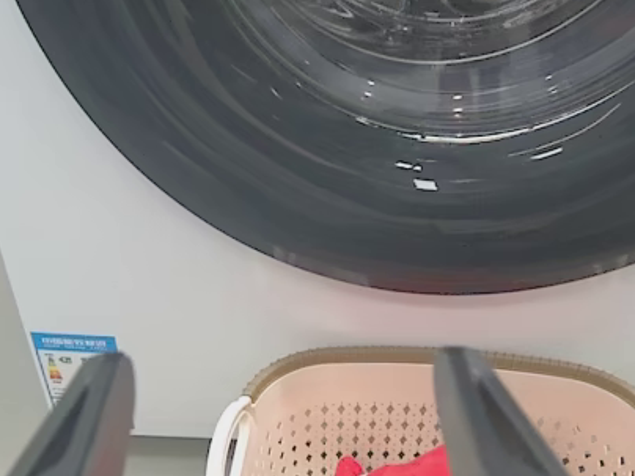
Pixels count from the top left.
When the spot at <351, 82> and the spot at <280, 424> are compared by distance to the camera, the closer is the spot at <351, 82>.
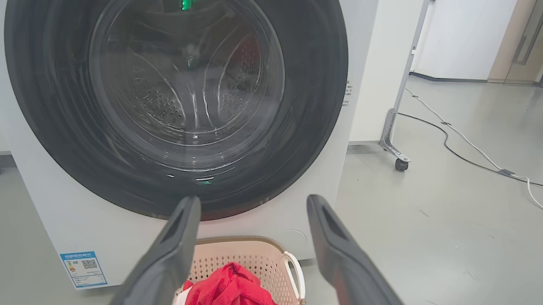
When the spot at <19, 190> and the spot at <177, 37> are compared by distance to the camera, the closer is the spot at <177, 37>.
